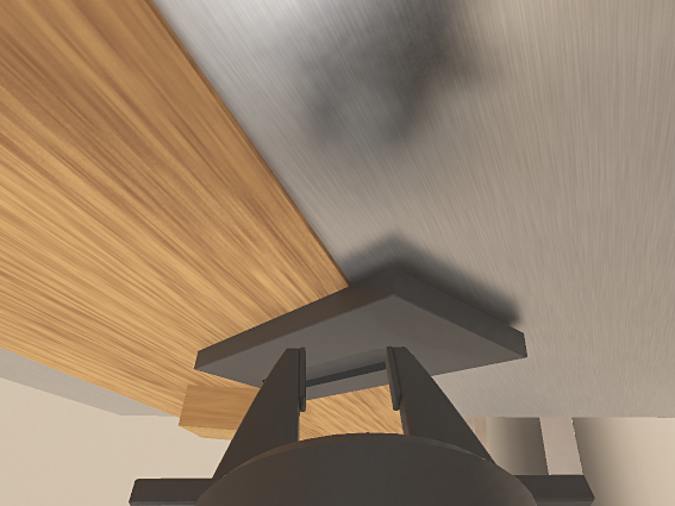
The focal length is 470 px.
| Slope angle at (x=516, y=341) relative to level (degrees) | 90 |
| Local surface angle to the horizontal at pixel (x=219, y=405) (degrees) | 90 |
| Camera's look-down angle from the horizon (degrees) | 30 |
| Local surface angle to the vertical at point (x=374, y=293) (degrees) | 1 |
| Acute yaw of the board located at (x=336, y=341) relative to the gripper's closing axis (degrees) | 51 |
